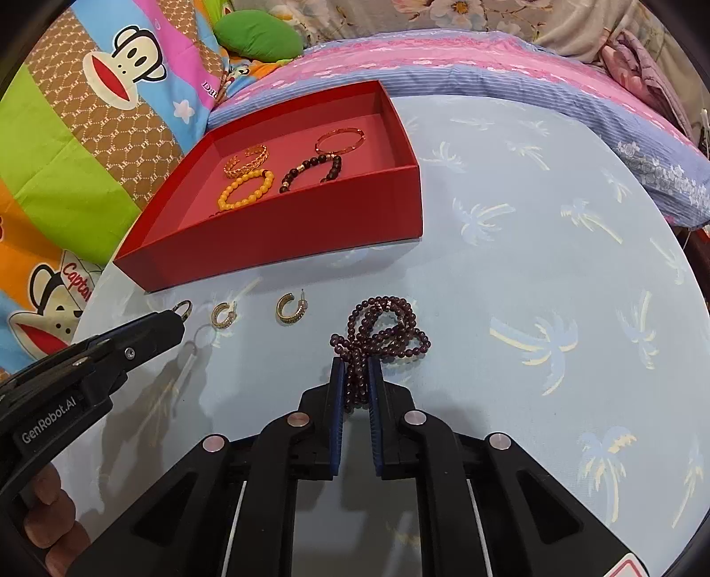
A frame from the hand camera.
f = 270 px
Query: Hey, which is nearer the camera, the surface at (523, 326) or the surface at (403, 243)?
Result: the surface at (523, 326)
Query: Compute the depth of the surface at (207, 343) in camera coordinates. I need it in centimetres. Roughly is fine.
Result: 16 cm
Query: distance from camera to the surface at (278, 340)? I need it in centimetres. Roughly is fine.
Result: 15 cm
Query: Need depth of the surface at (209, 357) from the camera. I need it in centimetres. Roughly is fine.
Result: 15 cm
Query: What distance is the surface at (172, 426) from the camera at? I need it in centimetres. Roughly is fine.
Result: 13 cm
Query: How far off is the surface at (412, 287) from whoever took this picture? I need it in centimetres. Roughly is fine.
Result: 15 cm
